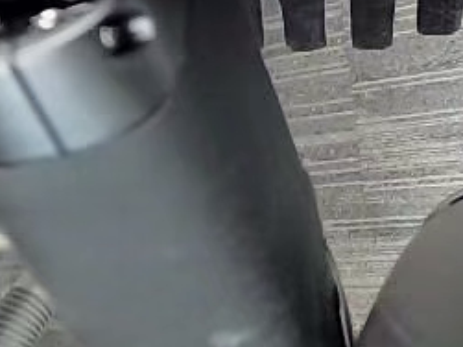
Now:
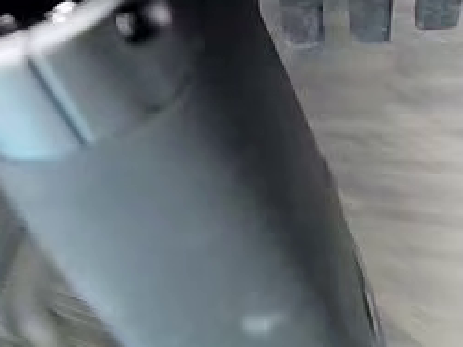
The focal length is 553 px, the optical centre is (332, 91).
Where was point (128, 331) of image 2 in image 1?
on the gripper
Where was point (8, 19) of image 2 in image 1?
on the gripper
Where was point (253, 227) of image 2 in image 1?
on the gripper
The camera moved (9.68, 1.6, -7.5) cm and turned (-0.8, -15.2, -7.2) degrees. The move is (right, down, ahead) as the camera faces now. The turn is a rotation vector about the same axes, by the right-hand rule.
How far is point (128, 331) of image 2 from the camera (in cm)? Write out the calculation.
Same point in image 1: it moves with the camera, so can't triangulate
Estimated depth ≈ 7.0 cm
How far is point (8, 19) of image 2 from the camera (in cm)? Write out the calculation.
Same point in image 1: it moves with the camera, so can't triangulate
Estimated depth ≈ 5.7 cm
